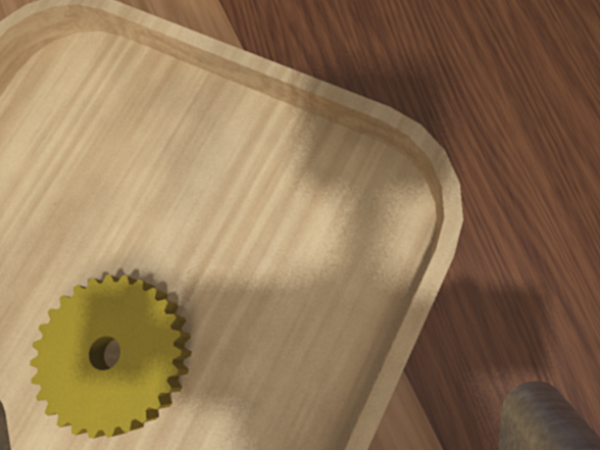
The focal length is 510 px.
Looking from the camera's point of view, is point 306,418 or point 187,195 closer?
point 306,418

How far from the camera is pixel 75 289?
0.195 metres

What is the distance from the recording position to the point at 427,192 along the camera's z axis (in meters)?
0.200

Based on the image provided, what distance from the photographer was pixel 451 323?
0.629 ft

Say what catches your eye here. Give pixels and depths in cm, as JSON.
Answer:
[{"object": "tray", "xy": [209, 219], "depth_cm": 20.9}, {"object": "gear", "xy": [85, 365], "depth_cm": 18.6}]

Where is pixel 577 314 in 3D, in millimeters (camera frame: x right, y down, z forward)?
(102, 33, 187)

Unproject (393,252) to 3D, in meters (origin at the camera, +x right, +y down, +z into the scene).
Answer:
(0.036, 0.011, 0.196)

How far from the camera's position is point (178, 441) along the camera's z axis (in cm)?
18.7

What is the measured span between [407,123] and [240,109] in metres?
0.074

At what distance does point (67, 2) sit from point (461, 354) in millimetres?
221

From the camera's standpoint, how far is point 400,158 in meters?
0.206

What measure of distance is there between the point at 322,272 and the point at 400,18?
0.402 ft

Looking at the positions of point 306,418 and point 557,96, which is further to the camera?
point 557,96

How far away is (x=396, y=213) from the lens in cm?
20.0

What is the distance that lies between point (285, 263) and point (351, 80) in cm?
8.8

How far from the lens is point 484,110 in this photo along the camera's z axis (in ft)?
0.699

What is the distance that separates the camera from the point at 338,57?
228mm
